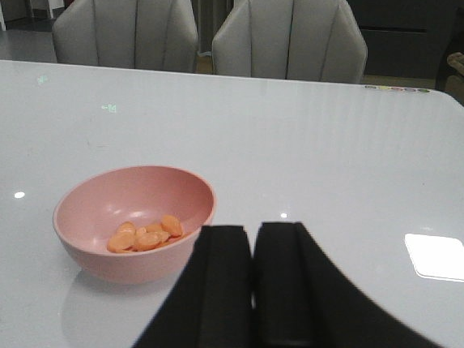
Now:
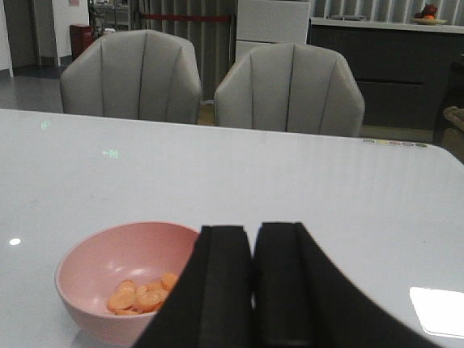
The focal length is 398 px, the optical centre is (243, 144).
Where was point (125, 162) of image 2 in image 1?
[122, 111]
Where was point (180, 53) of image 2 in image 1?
[175, 0]
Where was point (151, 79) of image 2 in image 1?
[146, 27]
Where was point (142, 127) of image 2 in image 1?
[138, 76]
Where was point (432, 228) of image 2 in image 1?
[431, 170]
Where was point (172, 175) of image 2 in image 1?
[169, 123]
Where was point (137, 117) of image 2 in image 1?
[133, 66]
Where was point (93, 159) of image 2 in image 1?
[89, 108]
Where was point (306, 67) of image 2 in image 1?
[307, 12]
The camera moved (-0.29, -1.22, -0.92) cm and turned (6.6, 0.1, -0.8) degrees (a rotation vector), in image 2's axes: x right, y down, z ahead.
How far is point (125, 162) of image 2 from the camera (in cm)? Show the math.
In image 1: (122, 111)
Lens distortion: small
Without the rotation = (122, 111) rotated by (-6.6, -0.1, 0.8) degrees = (122, 155)
Disparity in y = 155 - 162 = -7 px, too small to triangulate
Depth ≈ 70.8 cm
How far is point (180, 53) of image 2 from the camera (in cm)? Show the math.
In image 1: (175, 0)
Lens distortion: small
Without the rotation = (175, 0) rotated by (-6.6, -0.1, 0.8) degrees = (178, 49)
Disparity in y = 49 - 53 = -4 px, too small to triangulate
Depth ≈ 139.0 cm
